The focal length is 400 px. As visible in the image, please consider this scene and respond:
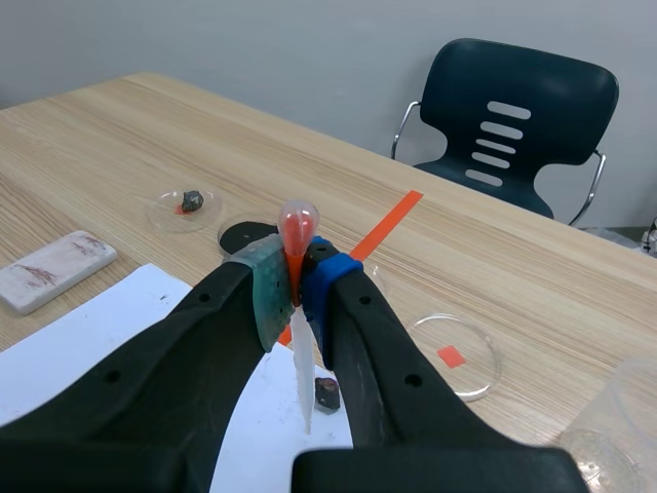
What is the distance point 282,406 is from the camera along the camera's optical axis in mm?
329

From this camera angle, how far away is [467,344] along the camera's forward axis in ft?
1.279

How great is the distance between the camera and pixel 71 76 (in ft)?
3.827

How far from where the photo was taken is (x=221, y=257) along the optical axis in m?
0.456

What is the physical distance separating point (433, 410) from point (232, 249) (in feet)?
1.389

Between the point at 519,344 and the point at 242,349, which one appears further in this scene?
the point at 519,344

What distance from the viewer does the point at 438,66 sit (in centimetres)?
102.5

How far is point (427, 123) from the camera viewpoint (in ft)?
3.710

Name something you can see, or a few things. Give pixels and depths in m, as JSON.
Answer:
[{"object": "mineral", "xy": [326, 392], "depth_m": 0.320}, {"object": "dropper", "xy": [305, 381], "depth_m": 0.147}]

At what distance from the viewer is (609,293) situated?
0.459 m

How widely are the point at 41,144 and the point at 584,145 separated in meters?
1.129

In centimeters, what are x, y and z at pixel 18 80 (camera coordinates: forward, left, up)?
(116.9, 93.3, 48.5)

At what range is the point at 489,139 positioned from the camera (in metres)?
1.123

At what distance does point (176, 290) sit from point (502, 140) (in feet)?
3.270

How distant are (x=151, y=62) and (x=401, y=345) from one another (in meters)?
1.316

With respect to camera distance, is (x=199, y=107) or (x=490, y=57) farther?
(x=490, y=57)

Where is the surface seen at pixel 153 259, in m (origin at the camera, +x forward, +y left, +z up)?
(0.444, 0.202, -0.016)

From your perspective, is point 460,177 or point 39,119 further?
point 460,177
